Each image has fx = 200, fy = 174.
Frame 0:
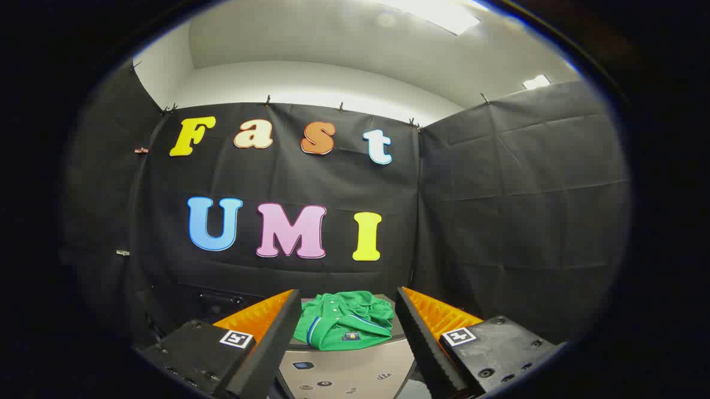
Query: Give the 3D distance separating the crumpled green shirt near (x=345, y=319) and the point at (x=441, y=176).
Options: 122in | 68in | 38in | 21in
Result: 38in
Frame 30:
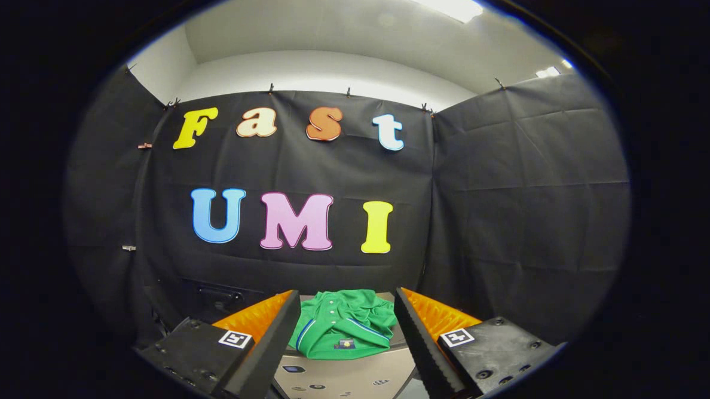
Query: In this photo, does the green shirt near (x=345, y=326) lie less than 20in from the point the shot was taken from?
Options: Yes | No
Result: Yes
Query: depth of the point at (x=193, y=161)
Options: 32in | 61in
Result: 32in
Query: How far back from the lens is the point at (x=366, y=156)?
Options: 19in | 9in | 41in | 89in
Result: 41in
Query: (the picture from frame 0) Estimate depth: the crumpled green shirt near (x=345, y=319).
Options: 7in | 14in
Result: 14in
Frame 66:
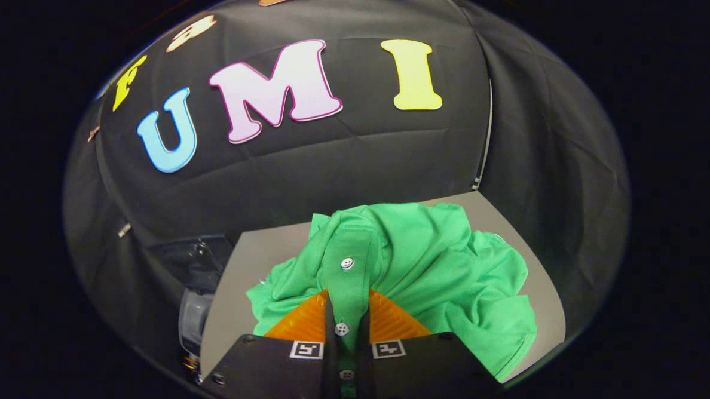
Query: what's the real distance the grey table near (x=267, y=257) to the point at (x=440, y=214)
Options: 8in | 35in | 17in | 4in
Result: 8in
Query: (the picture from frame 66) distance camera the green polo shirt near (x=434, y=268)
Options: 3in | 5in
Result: 5in
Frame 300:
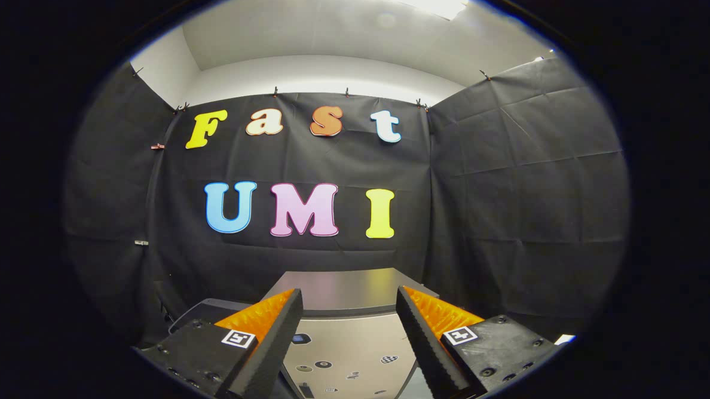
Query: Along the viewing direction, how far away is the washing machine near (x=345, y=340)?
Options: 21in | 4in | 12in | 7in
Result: 12in
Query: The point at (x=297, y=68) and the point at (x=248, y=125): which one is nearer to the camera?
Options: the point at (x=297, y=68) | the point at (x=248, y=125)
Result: the point at (x=248, y=125)
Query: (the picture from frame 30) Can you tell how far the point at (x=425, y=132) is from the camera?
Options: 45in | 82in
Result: 45in
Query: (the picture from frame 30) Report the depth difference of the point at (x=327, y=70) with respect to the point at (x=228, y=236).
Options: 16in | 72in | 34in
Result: 16in
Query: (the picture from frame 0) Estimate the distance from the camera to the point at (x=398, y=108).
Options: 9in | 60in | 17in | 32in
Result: 60in
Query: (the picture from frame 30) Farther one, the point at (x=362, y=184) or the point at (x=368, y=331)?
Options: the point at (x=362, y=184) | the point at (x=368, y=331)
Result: the point at (x=362, y=184)
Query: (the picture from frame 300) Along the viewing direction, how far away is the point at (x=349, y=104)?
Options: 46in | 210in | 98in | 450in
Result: 46in
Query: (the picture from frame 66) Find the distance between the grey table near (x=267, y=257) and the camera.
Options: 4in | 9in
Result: 9in
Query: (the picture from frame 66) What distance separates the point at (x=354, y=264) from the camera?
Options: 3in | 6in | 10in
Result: 6in
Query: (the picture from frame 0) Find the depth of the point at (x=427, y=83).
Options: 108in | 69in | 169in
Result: 69in
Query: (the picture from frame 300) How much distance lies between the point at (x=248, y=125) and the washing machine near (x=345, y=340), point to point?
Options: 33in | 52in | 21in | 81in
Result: 52in
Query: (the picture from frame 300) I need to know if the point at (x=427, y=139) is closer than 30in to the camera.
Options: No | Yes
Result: No
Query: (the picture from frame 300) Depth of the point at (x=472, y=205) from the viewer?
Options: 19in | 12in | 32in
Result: 32in
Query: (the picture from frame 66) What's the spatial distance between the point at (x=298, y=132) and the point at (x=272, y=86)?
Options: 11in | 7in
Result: 7in
